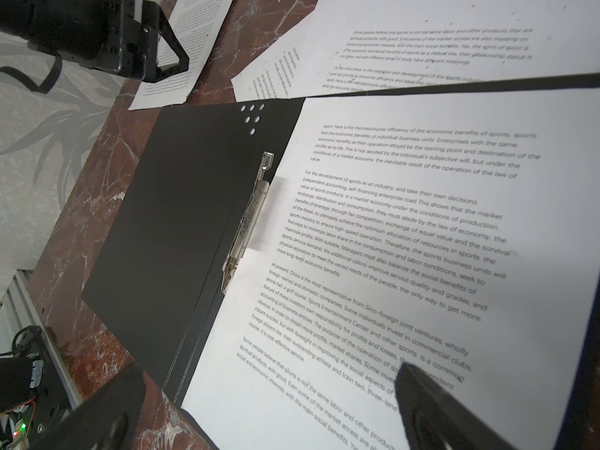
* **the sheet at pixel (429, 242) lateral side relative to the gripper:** right
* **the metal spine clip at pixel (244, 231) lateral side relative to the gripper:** left
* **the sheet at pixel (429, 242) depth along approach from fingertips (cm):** 8.3
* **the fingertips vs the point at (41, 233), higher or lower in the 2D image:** lower
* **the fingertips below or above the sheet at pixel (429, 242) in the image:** below
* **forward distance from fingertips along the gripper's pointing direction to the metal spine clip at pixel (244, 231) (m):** 0.141
